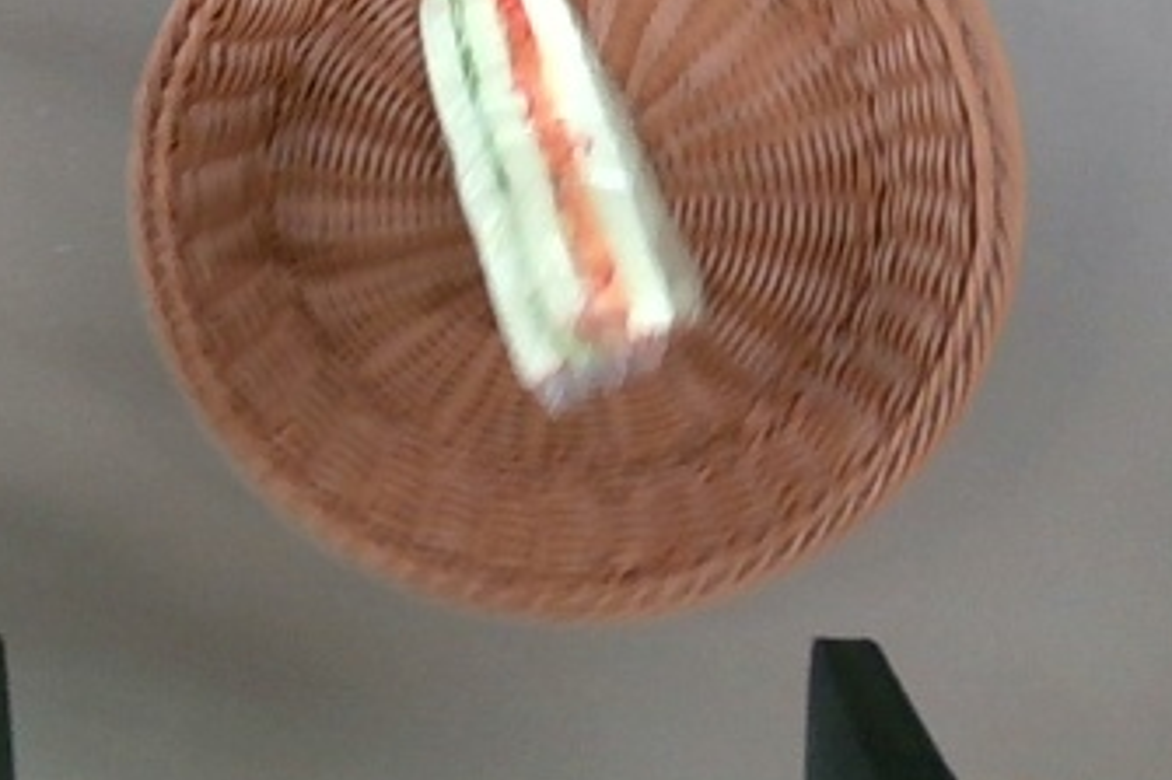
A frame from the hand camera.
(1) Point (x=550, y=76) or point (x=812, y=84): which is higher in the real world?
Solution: point (x=550, y=76)
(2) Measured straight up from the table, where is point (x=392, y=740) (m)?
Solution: 0.000
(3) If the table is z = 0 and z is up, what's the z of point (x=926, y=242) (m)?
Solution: 0.037
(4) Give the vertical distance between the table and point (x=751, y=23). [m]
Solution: 0.016
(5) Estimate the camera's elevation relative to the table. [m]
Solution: 0.490
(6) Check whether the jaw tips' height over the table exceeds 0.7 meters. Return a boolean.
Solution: false
